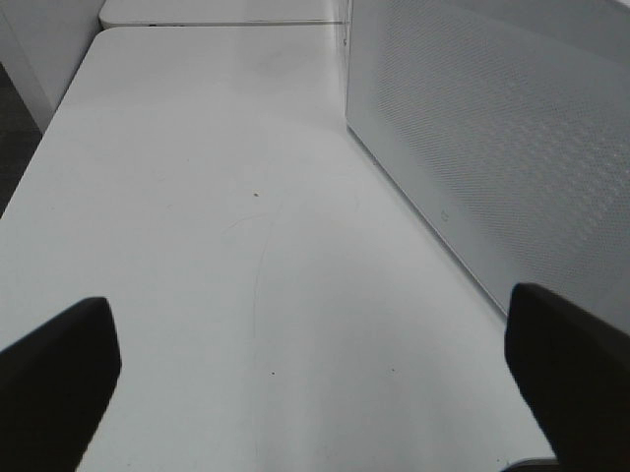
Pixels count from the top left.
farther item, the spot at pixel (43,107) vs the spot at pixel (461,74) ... the spot at pixel (43,107)
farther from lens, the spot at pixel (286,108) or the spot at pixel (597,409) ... the spot at pixel (286,108)
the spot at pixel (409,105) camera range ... 412 mm
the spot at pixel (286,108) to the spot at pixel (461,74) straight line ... 269 mm
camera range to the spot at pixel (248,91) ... 594 mm
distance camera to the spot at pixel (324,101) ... 577 mm
